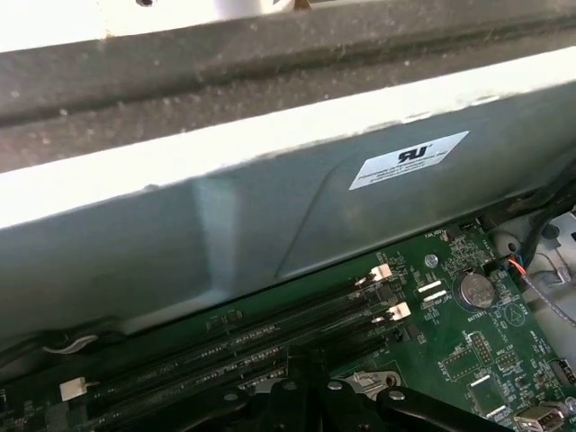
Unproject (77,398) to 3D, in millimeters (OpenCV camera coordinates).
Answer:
(-82, 69, 137)

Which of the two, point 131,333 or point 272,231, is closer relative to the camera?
point 272,231

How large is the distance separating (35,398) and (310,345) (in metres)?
0.121

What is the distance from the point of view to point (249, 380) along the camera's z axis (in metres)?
0.164

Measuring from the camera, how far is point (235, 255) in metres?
0.113

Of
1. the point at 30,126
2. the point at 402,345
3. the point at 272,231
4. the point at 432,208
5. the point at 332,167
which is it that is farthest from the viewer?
the point at 402,345

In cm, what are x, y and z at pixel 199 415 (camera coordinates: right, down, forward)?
(-2.4, 5.3, 9.5)

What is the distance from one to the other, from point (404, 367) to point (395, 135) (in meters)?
0.142

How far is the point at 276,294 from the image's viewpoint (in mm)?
181

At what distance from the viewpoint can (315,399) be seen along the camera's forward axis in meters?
0.105

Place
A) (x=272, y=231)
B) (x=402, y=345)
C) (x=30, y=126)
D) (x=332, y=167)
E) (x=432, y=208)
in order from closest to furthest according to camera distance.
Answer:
(x=30, y=126) < (x=332, y=167) < (x=272, y=231) < (x=432, y=208) < (x=402, y=345)

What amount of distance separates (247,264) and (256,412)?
4.8 centimetres

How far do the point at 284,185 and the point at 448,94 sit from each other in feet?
0.133

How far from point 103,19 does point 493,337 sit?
1.056ft

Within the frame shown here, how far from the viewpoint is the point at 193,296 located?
0.518ft

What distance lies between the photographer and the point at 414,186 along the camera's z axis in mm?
117

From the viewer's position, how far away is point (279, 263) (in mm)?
143

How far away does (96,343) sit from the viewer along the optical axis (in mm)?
155

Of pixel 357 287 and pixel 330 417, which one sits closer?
pixel 330 417

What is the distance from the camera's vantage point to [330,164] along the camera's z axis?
3.02 inches

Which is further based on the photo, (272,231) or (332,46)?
(272,231)

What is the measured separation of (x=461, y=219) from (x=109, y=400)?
0.204 m

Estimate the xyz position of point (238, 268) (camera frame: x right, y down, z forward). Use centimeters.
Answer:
(-1.8, 1.8, 12.9)
